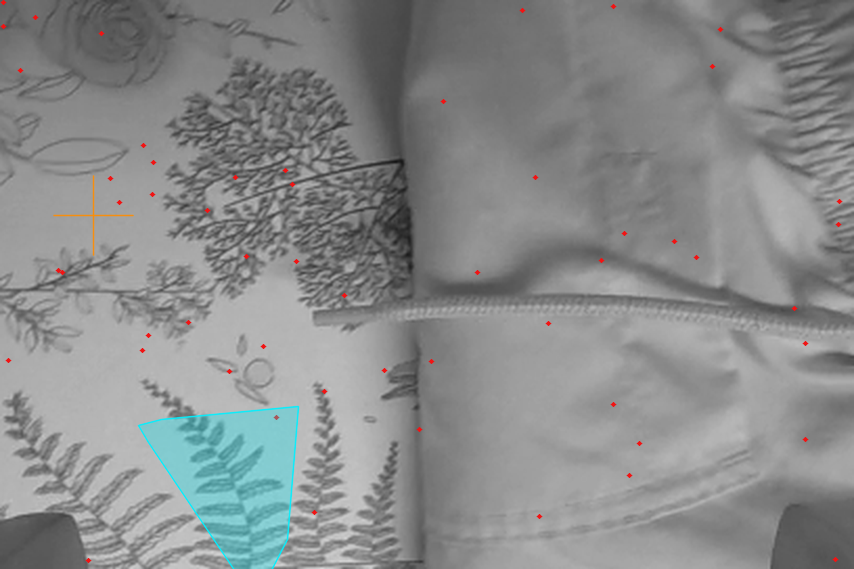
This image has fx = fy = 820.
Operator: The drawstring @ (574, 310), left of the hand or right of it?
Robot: To center on the drawstring @ (574, 310), the arm must translate right.
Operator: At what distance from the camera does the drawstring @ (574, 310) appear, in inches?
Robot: From the viewpoint of this photo, the drawstring @ (574, 310) is 7.2 inches away.
